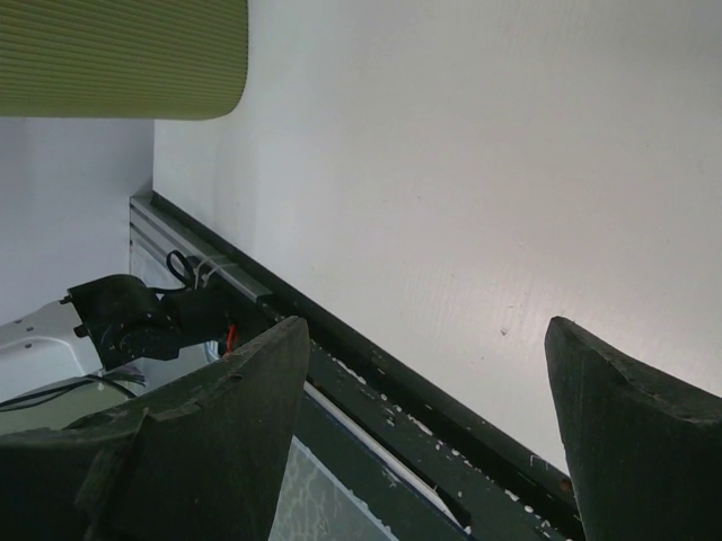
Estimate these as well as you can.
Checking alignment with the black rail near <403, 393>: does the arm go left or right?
Left, judging by the image.

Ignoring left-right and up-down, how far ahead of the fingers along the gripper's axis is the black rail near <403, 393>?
9.7 centimetres ahead.

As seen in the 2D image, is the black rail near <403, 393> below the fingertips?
Yes.

